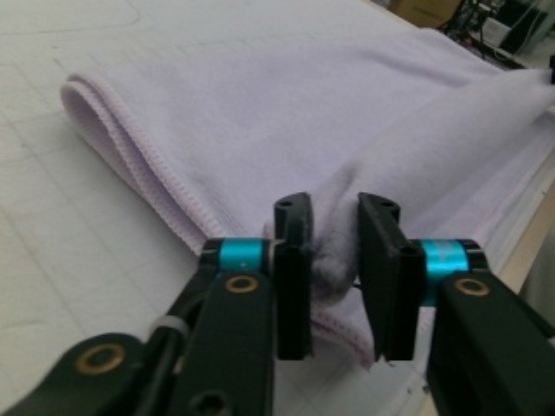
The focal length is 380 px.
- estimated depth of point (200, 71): 21.0 centimeters.
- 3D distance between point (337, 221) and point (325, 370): 5.3 centimeters.
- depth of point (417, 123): 19.0 centimeters.
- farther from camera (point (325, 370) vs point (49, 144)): Point (49, 144).
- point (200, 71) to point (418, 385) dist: 18.4 centimeters.
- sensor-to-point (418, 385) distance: 13.0 centimeters.
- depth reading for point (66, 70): 20.9 centimeters.
